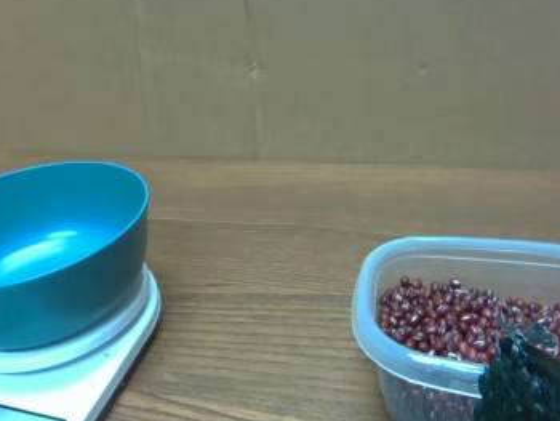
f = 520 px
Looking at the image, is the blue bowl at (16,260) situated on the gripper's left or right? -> Left, as far as I can tell.
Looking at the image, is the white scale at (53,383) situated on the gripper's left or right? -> Left, as far as I can tell.
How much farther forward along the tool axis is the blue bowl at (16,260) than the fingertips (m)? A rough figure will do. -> Estimated 0.27 meters.
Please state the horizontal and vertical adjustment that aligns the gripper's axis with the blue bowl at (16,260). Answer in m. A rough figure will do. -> It's 0.18 meters to the left and 0.16 meters down in the gripper's frame.
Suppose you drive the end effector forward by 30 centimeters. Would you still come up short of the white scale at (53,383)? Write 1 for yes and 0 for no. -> 0
